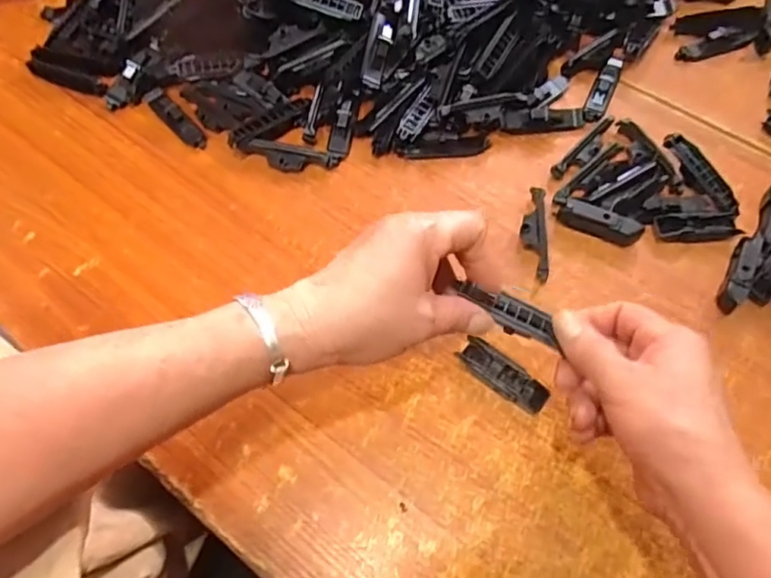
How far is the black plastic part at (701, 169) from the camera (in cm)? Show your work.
Endpoints: (670, 134), (736, 215)
Actual span ≈ 8.4 cm
Span in pixels = √((736 − 670)² + (215 − 134)²) = 104 px
Focal length ≈ 580 px
Distance from the camera = focal length × actual span ÷ span in pixels = 580 × 8.4 ÷ 104 = 46.8 cm
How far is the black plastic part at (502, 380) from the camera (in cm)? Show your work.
Endpoints: (464, 347), (544, 405)
Actual span ≈ 6.9 cm
Span in pixels = √((544 − 464)² + (405 − 347)²) = 99 px
Distance from the camera = focal length × actual span ÷ span in pixels = 580 × 6.9 ÷ 99 = 40.4 cm
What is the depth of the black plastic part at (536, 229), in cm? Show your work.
Endpoints: (534, 187), (538, 282)
Actual span ≈ 7.5 cm
Span in pixels = √((538 − 534)² + (282 − 187)²) = 95 px
Distance from the camera = focal length × actual span ÷ span in pixels = 580 × 7.5 ÷ 95 = 45.8 cm
